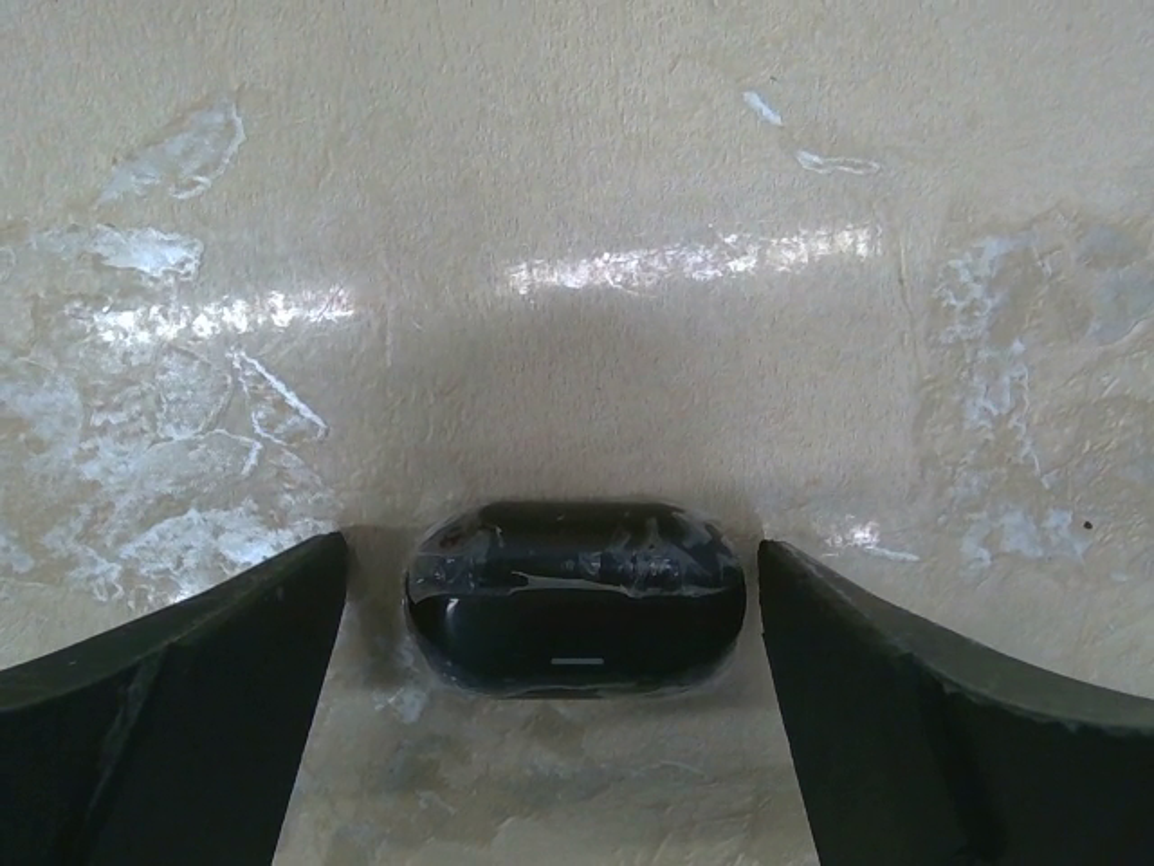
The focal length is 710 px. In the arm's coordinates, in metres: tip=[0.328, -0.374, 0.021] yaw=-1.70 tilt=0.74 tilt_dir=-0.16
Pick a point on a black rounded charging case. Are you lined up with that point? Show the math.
Black rounded charging case: at (567, 599)
Where the gripper would land, going straight down: (549, 554)
Error right in the picture ≈ 0.003 m
Error up in the picture ≈ -0.003 m
Picture right, in the arm's axes = (cos(yaw), sin(yaw)) = (cos(-1.70), sin(-1.70)) = (-0.129, -0.992)
Picture up, in the arm's axes = (-sin(yaw), cos(yaw)) = (0.992, -0.129)
Move = error right × picture right + error up × picture up = 0.003 × (-0.129, -0.992) + (-0.003) × (0.992, -0.129) = (-0.003, -0.003) m
New position = tip + move = (0.328, -0.374) + (-0.003, -0.003) = (0.325, -0.377) m
Distance to move = √((-0.003)² + (-0.003)²) = 0.004 m
Lined up (within 0.02 m)? 0.004 < 0.02, so yes
